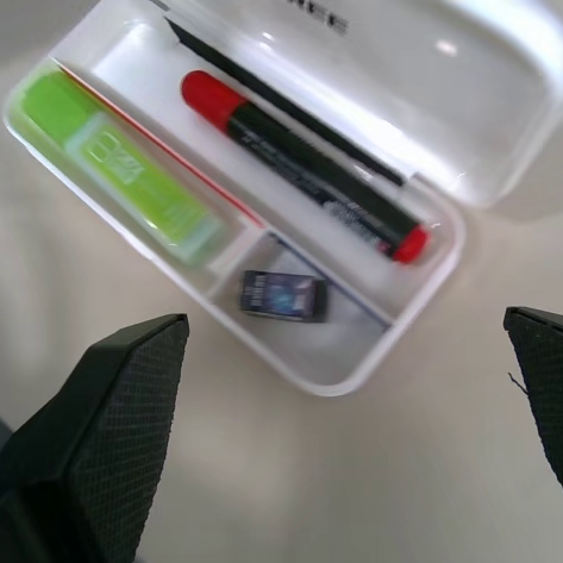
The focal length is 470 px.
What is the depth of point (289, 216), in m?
0.200
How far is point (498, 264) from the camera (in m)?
0.191
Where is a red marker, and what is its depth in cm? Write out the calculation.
Pixel: (381, 223)
Opposite edges: (290, 182), (314, 149)
Apparent size = √((314 − 290)² + (182 − 149)²) = 41 px
True size ≈ 1.6 cm
Distance from the camera = focal length × true size / apparent size = 470 × 1.6 / 41 = 18.3 cm
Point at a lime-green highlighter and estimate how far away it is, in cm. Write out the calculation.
Pixel: (69, 116)
Opposite edges: (101, 187), (138, 149)
Apparent size = √((138 − 101)² + (187 − 149)²) = 53 px
True size ≈ 2.3 cm
Distance from the camera = focal length × true size / apparent size = 470 × 2.3 / 53 = 20.4 cm
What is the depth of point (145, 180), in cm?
19.3
